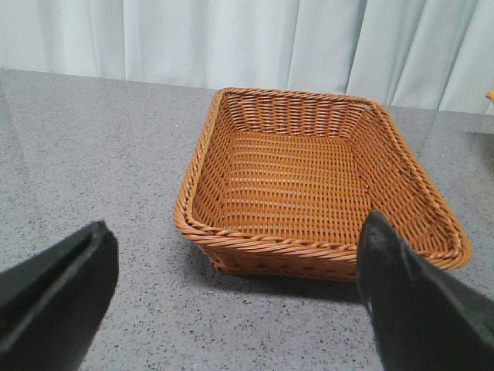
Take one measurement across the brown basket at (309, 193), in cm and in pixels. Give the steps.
Actual size ≈ 24.3 cm
Edges: (184, 177), (439, 193)
Size in pixels = √((439 − 184)² + (193 − 177)²) = 256 px
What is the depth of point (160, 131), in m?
0.572
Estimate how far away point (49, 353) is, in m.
0.073
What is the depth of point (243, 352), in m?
0.279
